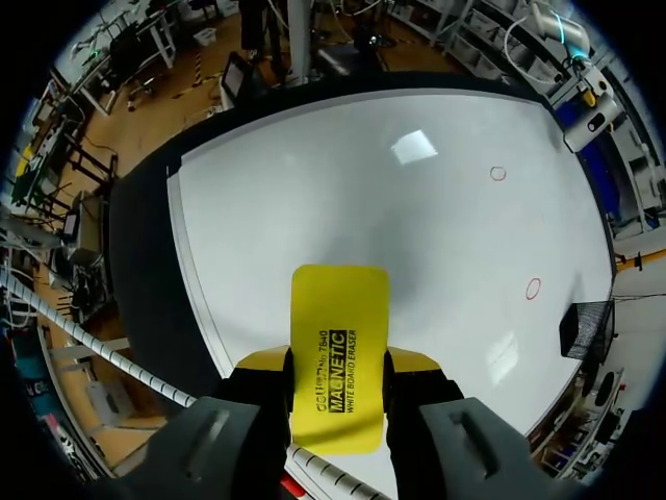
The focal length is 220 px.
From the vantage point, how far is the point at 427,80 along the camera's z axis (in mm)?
244

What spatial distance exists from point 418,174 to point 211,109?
1.510 m

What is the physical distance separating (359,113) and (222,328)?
10.46 inches

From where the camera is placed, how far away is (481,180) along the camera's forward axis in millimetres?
214

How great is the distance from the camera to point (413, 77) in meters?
0.242

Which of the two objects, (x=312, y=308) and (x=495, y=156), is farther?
(x=495, y=156)

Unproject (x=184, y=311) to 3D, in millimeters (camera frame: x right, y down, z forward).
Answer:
(-146, 54, 167)

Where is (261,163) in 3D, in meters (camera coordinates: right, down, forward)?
(-0.076, -0.091, 0.195)

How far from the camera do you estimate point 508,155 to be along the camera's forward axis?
230mm

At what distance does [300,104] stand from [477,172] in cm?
22.8

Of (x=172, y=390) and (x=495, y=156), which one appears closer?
(x=172, y=390)

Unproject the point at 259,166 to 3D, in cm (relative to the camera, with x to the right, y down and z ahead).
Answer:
(-7.8, -8.7, 19.4)

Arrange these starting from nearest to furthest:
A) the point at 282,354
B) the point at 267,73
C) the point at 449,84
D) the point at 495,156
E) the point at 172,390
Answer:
the point at 282,354, the point at 172,390, the point at 495,156, the point at 449,84, the point at 267,73

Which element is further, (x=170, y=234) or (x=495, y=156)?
(x=495, y=156)

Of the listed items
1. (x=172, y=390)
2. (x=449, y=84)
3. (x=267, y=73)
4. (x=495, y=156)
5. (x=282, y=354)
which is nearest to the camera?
(x=282, y=354)

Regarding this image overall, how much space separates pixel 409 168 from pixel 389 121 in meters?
0.067

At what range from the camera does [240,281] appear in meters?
0.175

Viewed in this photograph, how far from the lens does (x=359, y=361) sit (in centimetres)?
8.8

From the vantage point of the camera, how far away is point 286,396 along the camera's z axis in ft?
0.235

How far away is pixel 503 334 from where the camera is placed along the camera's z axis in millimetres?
186

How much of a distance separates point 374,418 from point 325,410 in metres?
0.024

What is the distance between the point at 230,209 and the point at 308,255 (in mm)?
87

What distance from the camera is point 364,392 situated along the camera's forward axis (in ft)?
0.278
